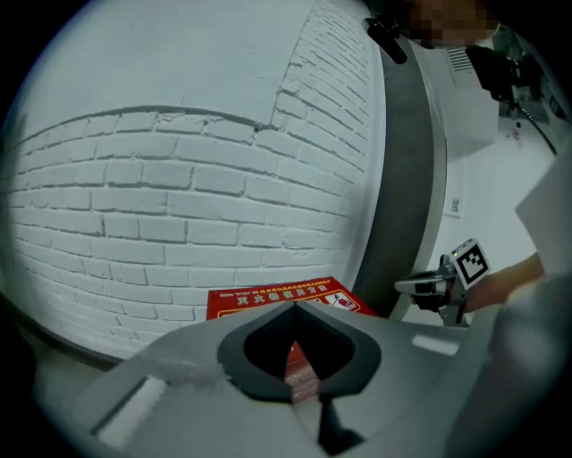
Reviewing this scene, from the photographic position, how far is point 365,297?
0.480 meters

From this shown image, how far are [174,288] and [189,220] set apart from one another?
19.3 cm

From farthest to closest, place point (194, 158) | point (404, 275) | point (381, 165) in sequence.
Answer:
point (381, 165), point (404, 275), point (194, 158)

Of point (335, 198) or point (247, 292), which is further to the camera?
point (335, 198)

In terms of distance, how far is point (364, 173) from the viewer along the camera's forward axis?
1.488 ft

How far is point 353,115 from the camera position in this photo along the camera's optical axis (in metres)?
0.375

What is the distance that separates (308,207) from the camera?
1.279ft

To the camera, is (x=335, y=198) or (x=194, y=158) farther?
(x=335, y=198)

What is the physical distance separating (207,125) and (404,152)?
24.46 inches

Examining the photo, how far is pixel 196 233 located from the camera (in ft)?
0.923

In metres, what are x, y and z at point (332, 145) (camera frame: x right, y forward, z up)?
(0.138, 0.371, 0.265)

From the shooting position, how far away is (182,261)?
27.9cm

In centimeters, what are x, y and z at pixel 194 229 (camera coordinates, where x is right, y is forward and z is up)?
(-21.7, 27.7, 0.1)

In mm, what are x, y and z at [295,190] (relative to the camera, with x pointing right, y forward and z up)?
(20, 359, 109)

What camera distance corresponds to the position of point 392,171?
40.8 cm

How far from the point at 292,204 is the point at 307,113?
0.274 metres

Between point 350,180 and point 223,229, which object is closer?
point 223,229

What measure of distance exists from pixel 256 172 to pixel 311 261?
0.322 m

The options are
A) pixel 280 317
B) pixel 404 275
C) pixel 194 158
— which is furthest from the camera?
pixel 404 275

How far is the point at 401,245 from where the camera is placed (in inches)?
14.84

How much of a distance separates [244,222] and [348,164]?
1.263ft

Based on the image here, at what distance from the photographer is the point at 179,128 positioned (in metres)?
0.206

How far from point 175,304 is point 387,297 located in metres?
0.690
